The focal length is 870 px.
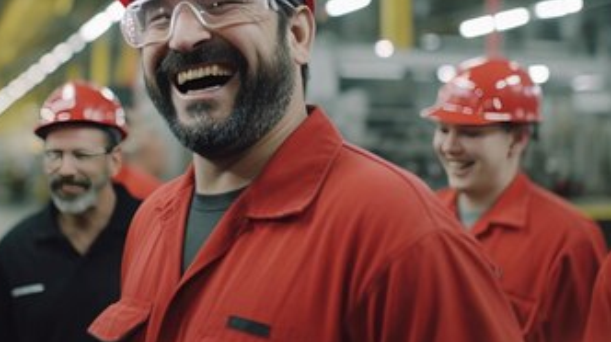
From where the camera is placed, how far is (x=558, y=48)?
15.7m

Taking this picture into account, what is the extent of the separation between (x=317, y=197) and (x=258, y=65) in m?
0.29

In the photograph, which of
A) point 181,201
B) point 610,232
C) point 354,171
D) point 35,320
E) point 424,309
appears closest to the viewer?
point 424,309

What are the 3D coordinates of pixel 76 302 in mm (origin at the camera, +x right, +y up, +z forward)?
(-744, -426, 2810)

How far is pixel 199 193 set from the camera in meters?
1.86

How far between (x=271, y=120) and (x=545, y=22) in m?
15.3

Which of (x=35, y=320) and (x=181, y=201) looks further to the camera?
(x=35, y=320)

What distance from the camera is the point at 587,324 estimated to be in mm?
2447

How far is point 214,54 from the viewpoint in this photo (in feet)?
5.39

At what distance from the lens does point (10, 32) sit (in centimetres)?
1659

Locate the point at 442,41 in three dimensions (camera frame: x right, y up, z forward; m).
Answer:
(2.50, 2.38, 15.92)

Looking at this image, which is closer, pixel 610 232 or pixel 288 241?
pixel 288 241

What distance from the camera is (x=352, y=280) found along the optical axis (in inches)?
54.1

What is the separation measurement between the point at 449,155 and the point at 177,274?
6.07 ft

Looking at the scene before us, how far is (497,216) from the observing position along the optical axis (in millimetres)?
3085

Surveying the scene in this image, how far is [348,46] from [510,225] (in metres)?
4.96

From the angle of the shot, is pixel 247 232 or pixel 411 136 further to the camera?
pixel 411 136

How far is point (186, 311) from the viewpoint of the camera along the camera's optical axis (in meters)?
1.61

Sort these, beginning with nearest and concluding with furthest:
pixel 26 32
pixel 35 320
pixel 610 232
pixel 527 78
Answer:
pixel 35 320
pixel 527 78
pixel 610 232
pixel 26 32

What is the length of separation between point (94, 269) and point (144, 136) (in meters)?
2.77

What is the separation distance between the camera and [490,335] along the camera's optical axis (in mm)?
1291

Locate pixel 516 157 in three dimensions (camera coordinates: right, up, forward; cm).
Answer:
(82, 6, 345)

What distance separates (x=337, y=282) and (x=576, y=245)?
174cm
